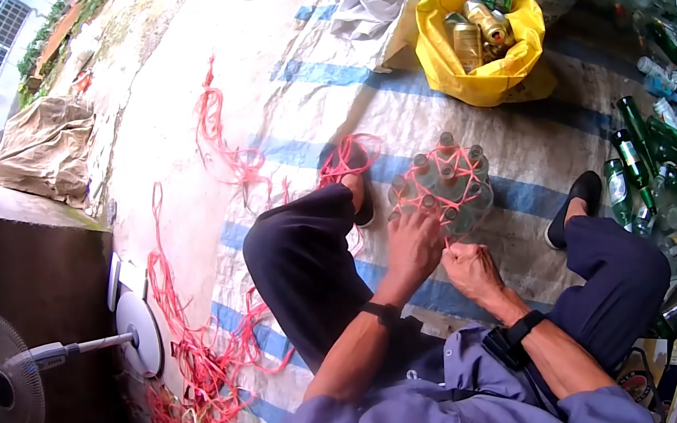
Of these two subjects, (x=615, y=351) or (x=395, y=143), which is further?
(x=395, y=143)

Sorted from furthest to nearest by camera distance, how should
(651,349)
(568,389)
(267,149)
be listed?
(267,149) > (651,349) > (568,389)

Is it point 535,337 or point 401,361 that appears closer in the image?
point 535,337

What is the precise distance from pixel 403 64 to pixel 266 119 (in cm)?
49.3

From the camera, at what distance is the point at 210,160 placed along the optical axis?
1119 mm

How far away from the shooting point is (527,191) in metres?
0.71

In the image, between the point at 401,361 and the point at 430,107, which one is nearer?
the point at 401,361

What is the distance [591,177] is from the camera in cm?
64.8

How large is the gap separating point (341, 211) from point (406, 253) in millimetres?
177

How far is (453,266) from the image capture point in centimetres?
44.9

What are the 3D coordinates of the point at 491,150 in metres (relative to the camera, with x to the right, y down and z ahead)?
(0.413, -0.174, 0.770)

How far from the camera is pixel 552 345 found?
0.30m

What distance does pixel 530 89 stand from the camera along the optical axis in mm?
704

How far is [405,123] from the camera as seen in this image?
86.6 centimetres

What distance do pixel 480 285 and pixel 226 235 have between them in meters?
0.85

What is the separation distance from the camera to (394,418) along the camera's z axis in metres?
0.26

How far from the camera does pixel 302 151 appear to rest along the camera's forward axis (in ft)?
3.23

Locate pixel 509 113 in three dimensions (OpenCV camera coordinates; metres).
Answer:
(0.479, -0.296, 0.771)

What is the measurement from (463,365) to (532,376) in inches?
4.76

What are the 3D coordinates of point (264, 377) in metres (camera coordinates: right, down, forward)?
(-0.274, 0.536, 0.913)

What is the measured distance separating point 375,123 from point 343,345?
0.67 meters

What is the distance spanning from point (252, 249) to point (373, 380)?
0.840 feet

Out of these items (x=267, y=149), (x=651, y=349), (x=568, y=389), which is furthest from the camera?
(x=267, y=149)
